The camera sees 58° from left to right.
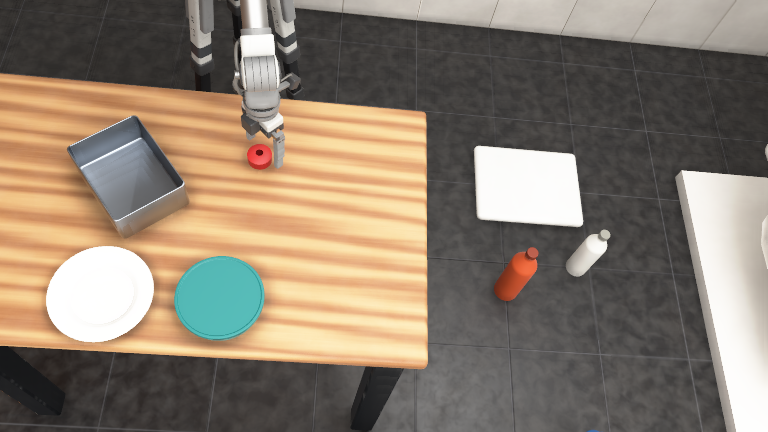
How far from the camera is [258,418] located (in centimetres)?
199.8

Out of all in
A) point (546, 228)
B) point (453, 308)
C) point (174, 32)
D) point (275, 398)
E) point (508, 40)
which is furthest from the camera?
point (508, 40)

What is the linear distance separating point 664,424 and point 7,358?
6.041 feet

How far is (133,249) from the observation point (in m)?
1.346

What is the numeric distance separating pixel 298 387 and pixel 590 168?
1.326 metres

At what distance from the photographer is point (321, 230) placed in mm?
1412

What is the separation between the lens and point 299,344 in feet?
4.253

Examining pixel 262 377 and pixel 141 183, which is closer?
pixel 141 183

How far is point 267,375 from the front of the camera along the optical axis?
205.8 cm

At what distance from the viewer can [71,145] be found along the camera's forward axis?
4.420 feet

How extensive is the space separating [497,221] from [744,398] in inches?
37.26

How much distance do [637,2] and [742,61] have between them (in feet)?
1.954

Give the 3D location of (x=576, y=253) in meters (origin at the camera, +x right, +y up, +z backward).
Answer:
(0.630, -0.123, -2.253)

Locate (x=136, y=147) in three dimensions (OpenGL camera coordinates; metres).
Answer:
(-0.521, 0.144, -1.450)

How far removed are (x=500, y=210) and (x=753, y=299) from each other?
2.931 ft

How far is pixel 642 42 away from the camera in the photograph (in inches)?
113.07

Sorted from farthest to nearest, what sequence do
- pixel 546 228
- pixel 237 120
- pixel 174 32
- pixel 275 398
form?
pixel 174 32 → pixel 546 228 → pixel 275 398 → pixel 237 120

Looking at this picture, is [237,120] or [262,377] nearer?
[237,120]

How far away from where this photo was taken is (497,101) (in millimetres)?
2645

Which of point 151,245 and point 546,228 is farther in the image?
point 546,228

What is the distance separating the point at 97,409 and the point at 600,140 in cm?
195.2

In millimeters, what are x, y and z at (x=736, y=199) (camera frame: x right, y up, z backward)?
(1279, 60, -2499)

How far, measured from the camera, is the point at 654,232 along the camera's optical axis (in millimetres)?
2452
